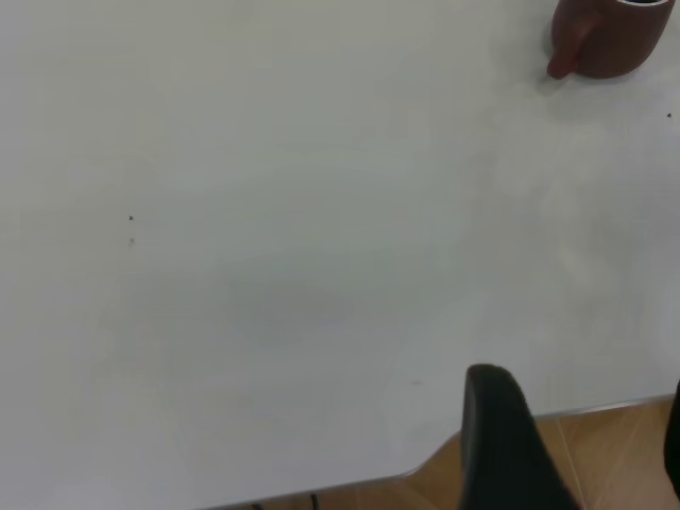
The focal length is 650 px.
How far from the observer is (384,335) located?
494 millimetres

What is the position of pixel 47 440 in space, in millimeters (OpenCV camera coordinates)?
(-209, 124, 457)

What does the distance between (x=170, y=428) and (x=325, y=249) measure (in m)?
0.178

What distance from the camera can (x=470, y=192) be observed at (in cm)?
54.9

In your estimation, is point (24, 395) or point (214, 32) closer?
point (24, 395)

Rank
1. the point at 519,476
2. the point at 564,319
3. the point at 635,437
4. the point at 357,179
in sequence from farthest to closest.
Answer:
the point at 635,437 → the point at 357,179 → the point at 564,319 → the point at 519,476

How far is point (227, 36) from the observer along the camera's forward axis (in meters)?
0.617

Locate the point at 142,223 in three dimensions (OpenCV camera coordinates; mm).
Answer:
(-166, -32, 531)

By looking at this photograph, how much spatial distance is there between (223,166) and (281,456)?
24.7 centimetres

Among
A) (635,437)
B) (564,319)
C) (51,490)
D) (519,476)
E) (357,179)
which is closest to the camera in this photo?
(519,476)

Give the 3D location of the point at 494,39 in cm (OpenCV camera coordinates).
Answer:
(13.9, -21.1, 62.1)

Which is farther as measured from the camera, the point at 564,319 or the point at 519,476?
the point at 564,319

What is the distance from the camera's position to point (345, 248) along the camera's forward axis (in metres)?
0.525

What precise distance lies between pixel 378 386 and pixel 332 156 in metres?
0.205

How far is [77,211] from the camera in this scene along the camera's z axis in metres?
0.535

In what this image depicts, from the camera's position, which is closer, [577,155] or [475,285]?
[475,285]

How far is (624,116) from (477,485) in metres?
0.573

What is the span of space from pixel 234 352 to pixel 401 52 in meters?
0.323

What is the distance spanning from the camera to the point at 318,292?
19.99 inches

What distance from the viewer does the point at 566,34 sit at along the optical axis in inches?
21.83

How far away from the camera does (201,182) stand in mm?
549

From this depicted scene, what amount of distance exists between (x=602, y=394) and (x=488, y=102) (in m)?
0.272

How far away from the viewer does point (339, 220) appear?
535 millimetres
